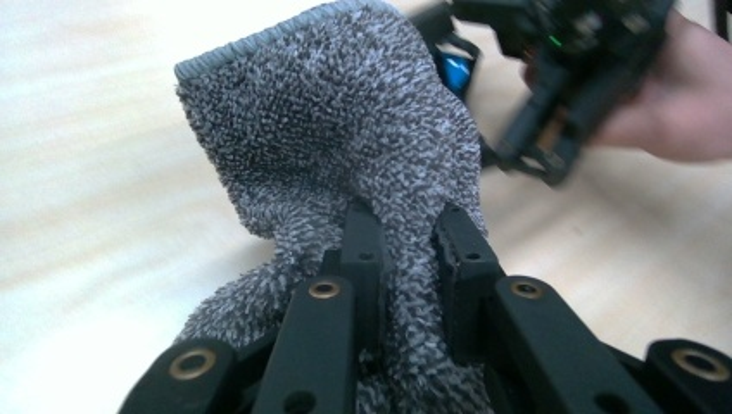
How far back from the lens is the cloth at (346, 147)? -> 10.5 cm.
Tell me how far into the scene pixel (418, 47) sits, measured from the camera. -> 10.1 cm.
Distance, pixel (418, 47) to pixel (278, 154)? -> 5.3 cm.
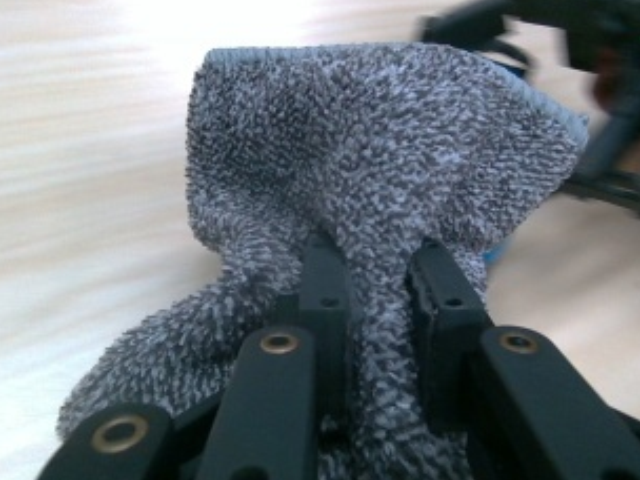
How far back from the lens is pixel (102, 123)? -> 20.9 cm.
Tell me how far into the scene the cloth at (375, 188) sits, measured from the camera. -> 9.2 cm.
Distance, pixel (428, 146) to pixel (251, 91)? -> 4.4 cm.
